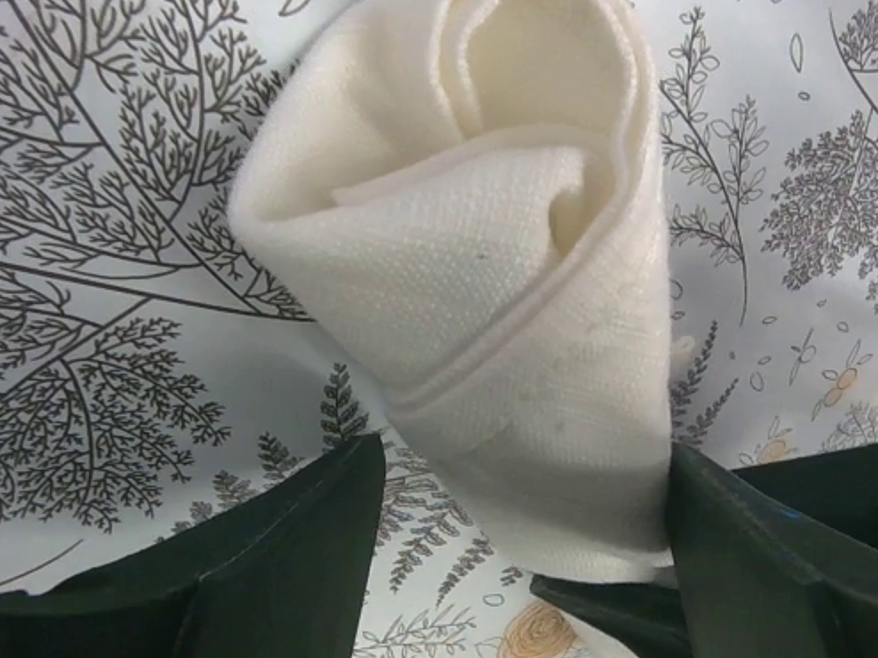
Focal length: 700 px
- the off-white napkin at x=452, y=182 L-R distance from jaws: Left by 1.0 cm.
